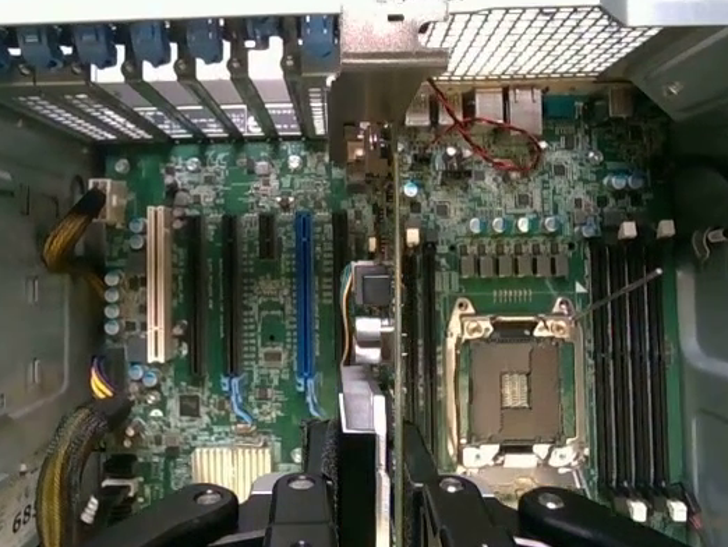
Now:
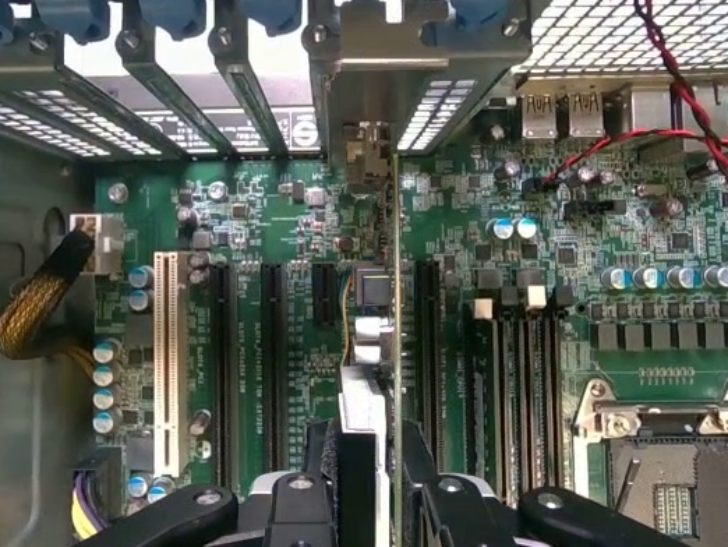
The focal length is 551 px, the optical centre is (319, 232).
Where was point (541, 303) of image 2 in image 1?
[415, 241]
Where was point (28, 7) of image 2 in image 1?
[70, 48]
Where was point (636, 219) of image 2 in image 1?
[492, 184]
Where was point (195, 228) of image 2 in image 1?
[177, 190]
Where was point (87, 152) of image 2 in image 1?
[100, 136]
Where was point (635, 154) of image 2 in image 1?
[492, 137]
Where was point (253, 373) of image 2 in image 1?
[217, 294]
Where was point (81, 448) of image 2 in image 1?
[96, 348]
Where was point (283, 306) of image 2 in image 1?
[239, 246]
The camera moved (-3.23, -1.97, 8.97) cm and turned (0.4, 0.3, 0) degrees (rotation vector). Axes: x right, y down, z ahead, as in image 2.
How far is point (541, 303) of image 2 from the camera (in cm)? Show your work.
Same point in image 1: (415, 241)
Lens distortion: small
Without the rotation = (415, 241) rotated by (-0.4, -0.3, 0) degrees = (412, 245)
Shift in x = 412 - 541 = -129 px
Pixels from centre = 412 - 319 = 93 px
Depth = (focal length * move right - pixels from centre * move ahead) / shift = (551 * (-3.23) - 93 * 8.97) / (-129) = (-1779.73 - 834.21) / (-129) = -2613.94 / (-129) = 20.3 cm
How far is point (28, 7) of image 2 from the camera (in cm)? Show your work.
Same point in image 1: (70, 48)
Lens distortion: small
Without the rotation = (70, 48) rotated by (-0.4, -0.3, 0) degrees = (67, 52)
Shift in y = 52 - 7 = 45 px
Pixels from centre = 52 - 232 = -180 px
Depth = (focal length * move down - pixels from centre * move ahead) / shift = (551 * (-1.97) - (-180) * 8.97) / 45 = (-1085.47 - (-1614.6)) / 45 = 529.13 / 45 = 11.8 cm
